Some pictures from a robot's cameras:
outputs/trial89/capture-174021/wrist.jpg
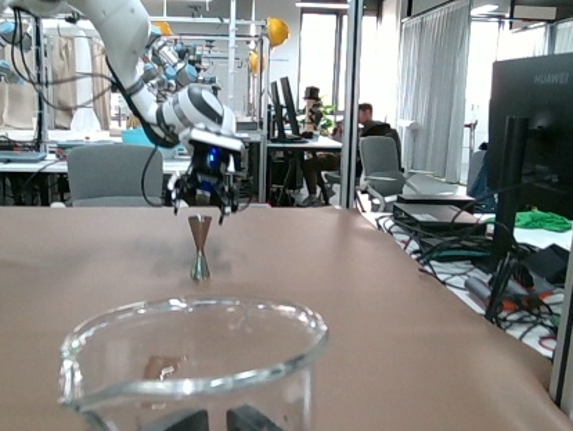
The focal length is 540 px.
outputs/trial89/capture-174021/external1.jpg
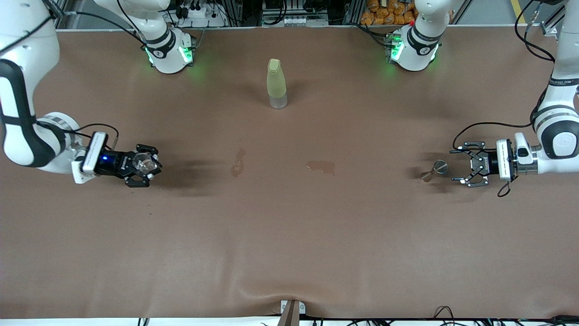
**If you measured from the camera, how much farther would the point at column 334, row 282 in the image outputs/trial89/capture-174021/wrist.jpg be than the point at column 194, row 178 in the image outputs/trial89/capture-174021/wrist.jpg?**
The point at column 334, row 282 in the image outputs/trial89/capture-174021/wrist.jpg sits 147 mm further back.

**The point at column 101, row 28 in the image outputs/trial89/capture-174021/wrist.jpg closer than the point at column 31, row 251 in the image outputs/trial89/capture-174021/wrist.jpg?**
yep

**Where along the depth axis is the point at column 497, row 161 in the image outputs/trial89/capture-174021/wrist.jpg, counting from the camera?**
About 1304 mm.

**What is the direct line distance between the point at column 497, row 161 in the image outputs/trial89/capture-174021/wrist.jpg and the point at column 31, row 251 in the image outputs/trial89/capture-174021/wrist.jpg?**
1103 mm

